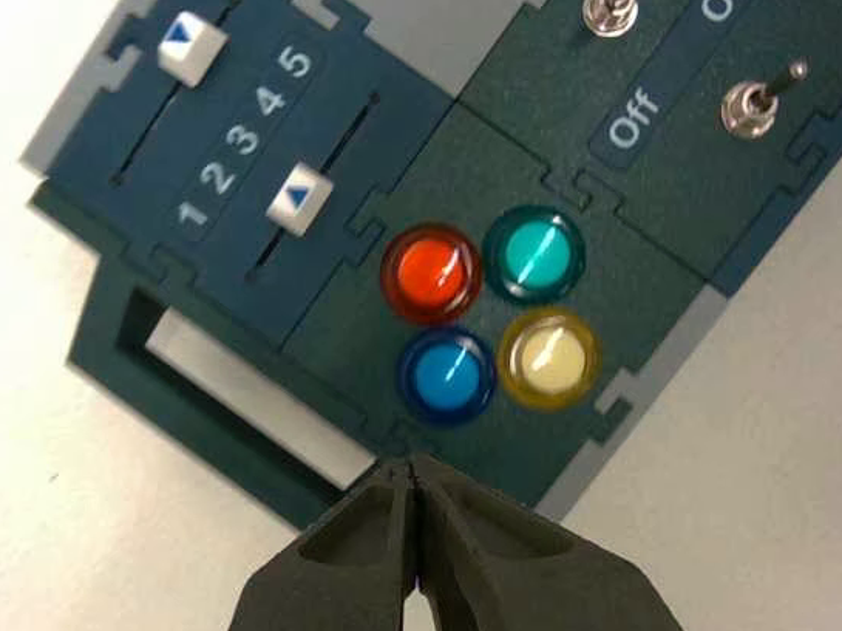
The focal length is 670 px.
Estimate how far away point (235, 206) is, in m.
0.222
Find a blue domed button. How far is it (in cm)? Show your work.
Location: (447, 373)
Edges: (439, 330), (454, 422)
Size in pixels = sqrt((454 - 439)**2 + (422 - 330)**2) = 93 px
Actual size ~ 3.0 cm
Distance from the camera = focal length * actual size / size in pixels = 670 * 3.0 / 93 = 21.6 cm
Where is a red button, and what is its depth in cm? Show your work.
Location: (428, 265)
Edges: (431, 226), (431, 324)
Size in pixels = 324 - 226 = 98 px
Actual size ~ 3.1 cm
Distance from the camera = focal length * actual size / size in pixels = 670 * 3.1 / 98 = 21.2 cm
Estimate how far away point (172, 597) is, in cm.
32.7
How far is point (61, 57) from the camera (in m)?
0.309
